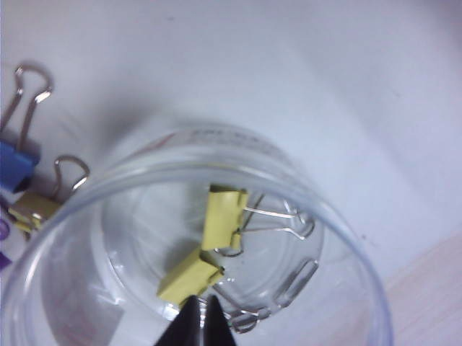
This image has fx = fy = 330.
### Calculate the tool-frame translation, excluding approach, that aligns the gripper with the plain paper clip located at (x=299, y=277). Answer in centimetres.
right 3.7 centimeters / down 3.4 centimeters

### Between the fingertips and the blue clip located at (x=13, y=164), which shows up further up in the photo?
the blue clip located at (x=13, y=164)

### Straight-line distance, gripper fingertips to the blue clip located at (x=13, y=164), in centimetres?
9.3 centimeters

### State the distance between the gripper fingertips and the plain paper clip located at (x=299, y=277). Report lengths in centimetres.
6.6 centimeters

